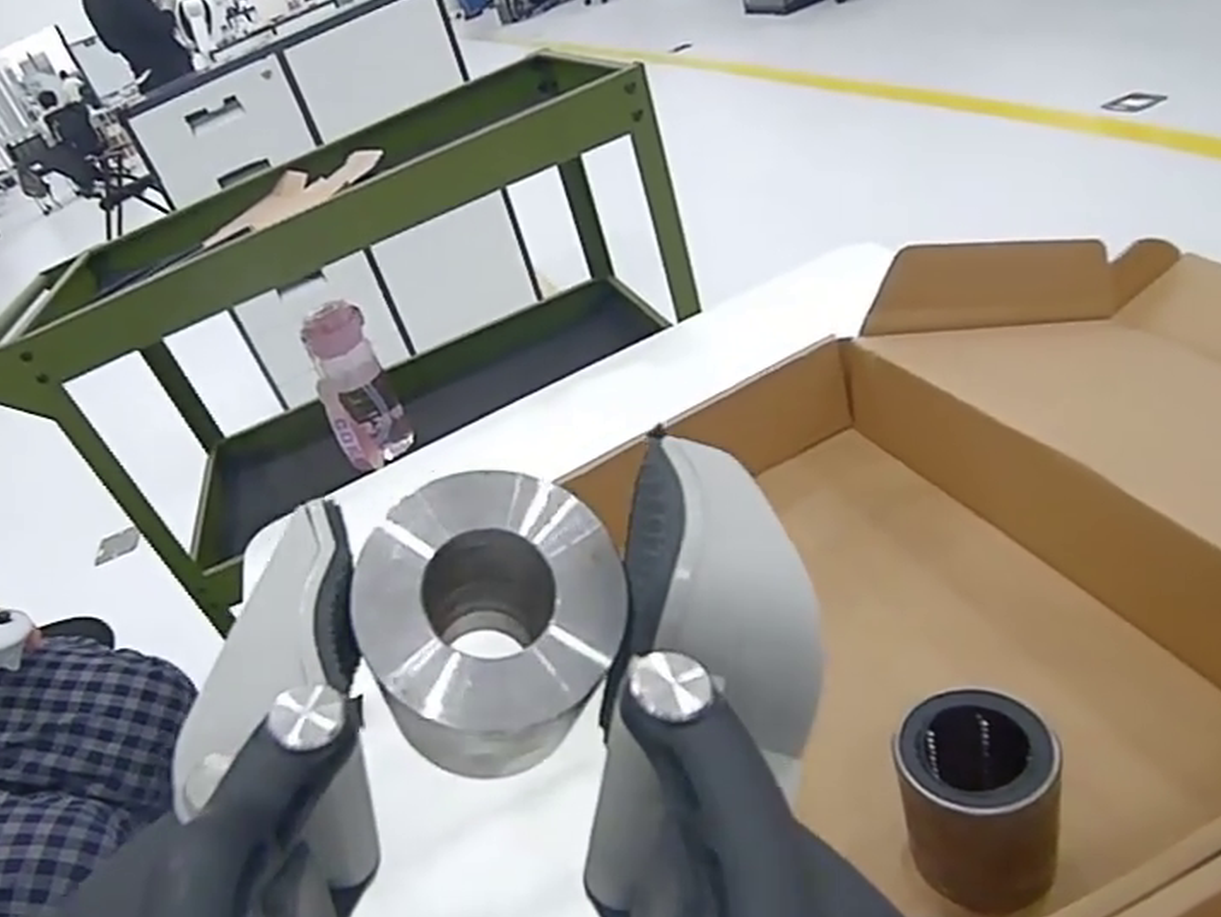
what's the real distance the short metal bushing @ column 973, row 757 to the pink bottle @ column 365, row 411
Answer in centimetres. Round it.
88 cm
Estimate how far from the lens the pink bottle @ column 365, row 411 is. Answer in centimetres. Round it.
107 cm
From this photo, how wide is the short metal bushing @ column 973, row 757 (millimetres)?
48 mm
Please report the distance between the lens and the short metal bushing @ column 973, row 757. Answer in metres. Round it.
0.29 m
